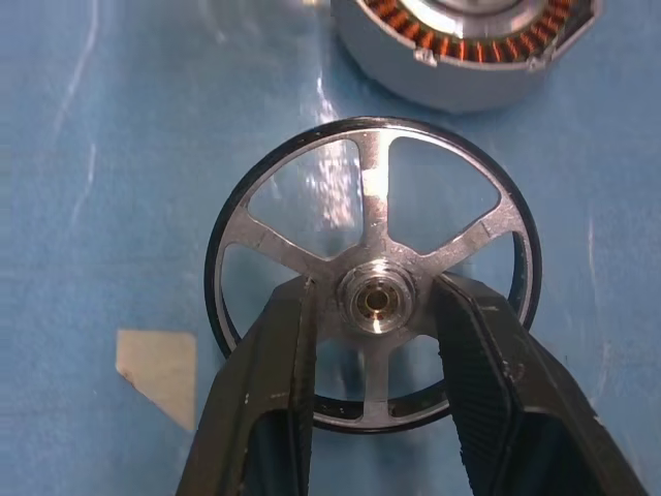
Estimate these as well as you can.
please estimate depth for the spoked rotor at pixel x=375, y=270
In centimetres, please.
9.5 centimetres.
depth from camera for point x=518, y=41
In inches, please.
5.2 inches.
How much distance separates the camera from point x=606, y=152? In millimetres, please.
163 millimetres.
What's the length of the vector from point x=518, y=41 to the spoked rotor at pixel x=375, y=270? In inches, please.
3.9 inches.
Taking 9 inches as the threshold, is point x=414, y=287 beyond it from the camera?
No.
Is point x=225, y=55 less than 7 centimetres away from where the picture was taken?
No.
